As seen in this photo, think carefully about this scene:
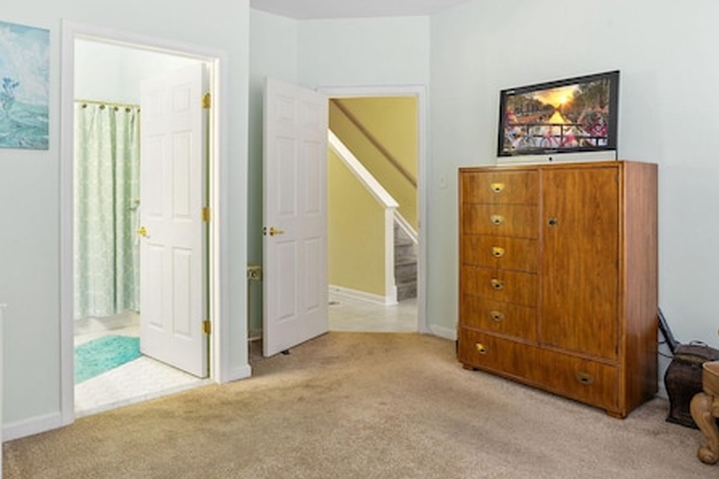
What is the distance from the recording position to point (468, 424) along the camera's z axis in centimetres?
273

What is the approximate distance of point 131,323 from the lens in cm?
483

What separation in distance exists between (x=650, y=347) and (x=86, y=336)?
417 centimetres

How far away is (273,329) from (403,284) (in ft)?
7.50

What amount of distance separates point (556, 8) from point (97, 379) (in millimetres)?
3878

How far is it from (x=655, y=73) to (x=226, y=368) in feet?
10.3

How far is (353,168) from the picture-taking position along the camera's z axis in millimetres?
5766

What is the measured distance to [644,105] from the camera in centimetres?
310

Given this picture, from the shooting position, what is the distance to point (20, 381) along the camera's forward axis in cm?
260

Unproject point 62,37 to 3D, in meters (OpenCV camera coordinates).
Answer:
(-1.50, -1.02, 2.60)

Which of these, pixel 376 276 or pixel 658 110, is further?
pixel 376 276

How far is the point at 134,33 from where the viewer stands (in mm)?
2838

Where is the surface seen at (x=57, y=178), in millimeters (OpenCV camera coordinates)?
(-1527, -313, 2644)

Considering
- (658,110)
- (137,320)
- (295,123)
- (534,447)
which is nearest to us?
(534,447)

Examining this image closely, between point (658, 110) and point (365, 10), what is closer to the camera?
point (658, 110)

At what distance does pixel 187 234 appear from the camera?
135 inches

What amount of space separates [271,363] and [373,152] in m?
3.88

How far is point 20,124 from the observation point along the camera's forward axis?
2.51 metres

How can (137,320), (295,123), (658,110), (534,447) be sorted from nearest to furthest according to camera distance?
(534,447) → (658,110) → (295,123) → (137,320)

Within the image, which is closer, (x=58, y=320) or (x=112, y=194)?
(x=58, y=320)

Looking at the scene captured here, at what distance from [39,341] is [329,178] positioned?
3899mm

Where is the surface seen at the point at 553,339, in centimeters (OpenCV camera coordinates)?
(111, 56, 305)

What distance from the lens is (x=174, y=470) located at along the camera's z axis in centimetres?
230
